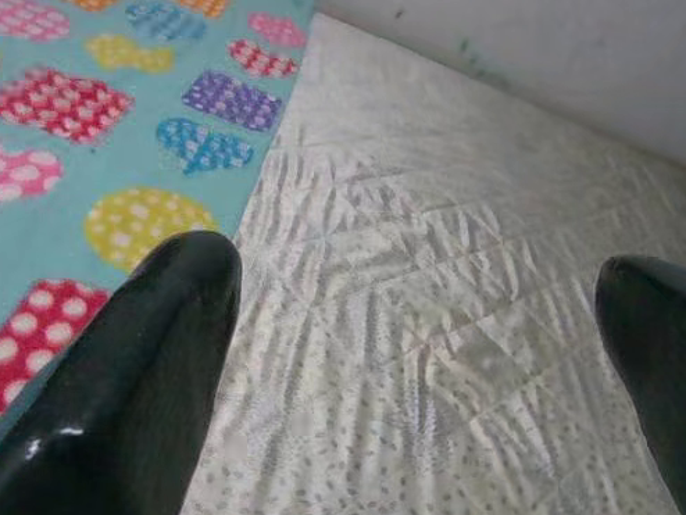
1. What's the distance to pixel (483, 317) from the camera position, in millimetres? Leave out the unit.
689
2. how far away is pixel (233, 489) from the camera in this shot
Report lengths in millimetres. Leave out the unit.
441
3. Pixel (272, 15) is it farther from camera than pixel (499, 304)? (yes/no)
yes
